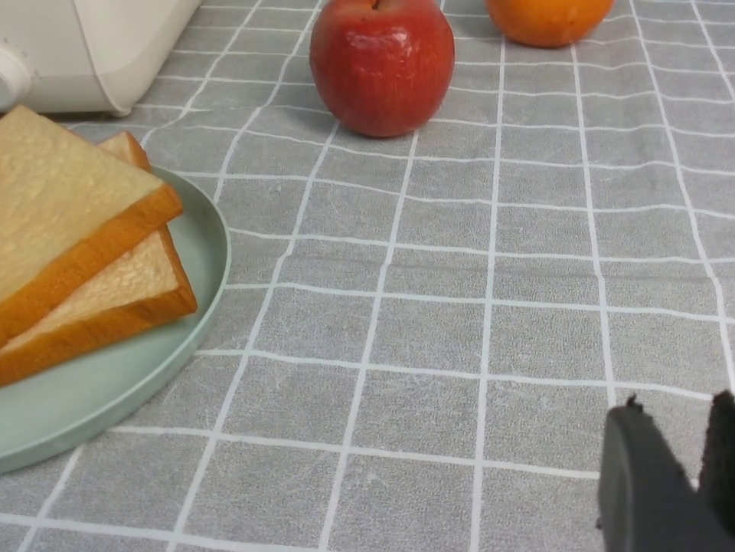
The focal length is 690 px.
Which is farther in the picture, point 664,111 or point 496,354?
point 664,111

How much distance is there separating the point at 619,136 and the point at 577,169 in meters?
0.043

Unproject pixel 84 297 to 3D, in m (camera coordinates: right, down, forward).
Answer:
(-0.111, 0.009, 0.281)

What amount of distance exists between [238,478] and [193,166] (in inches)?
7.72

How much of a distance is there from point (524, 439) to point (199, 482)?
0.116 m

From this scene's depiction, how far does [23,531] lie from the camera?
236 mm

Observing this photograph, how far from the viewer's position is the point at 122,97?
0.409 metres

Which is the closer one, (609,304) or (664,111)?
(609,304)

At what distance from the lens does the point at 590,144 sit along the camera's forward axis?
393 mm

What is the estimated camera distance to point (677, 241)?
12.76 inches

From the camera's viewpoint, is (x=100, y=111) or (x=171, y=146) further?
(x=100, y=111)

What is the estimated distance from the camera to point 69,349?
279 millimetres

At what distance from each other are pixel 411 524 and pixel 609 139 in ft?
0.864

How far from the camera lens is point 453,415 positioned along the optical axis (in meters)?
0.260

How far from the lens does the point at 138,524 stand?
0.236 metres

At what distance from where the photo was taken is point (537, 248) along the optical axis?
329mm

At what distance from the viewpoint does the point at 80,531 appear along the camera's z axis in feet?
0.771

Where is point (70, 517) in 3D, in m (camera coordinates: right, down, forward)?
(-0.099, 0.081, 0.239)

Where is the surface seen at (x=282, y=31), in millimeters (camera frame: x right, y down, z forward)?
(-63, -181, 524)

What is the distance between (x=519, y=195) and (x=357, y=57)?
0.111m

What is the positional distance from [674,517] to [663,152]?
13.41 inches

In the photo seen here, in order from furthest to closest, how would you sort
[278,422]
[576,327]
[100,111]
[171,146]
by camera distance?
[100,111] → [171,146] → [576,327] → [278,422]

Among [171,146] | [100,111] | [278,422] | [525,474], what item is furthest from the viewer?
[100,111]
